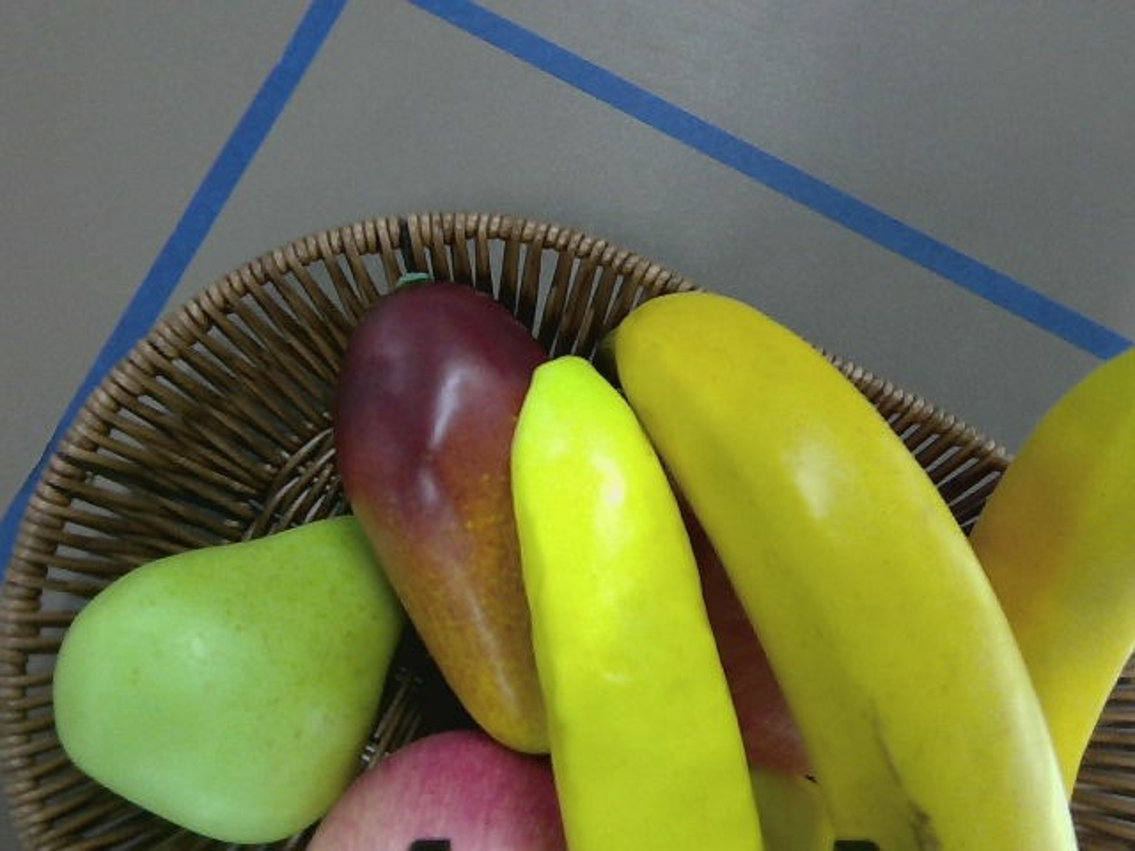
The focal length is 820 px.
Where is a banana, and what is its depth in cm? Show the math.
Position in the image: (864, 593)
Edges: (756, 627), (956, 527)
Size in the image = sqrt((956 - 756)**2 + (627 - 527)**2) = 224 px
Real size ~ 4.0 cm
Depth = focal length * real size / size in the image = 820 * 4.0 / 224 = 14.6 cm
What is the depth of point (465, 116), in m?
0.269
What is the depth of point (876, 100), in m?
0.274
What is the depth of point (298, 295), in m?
0.229
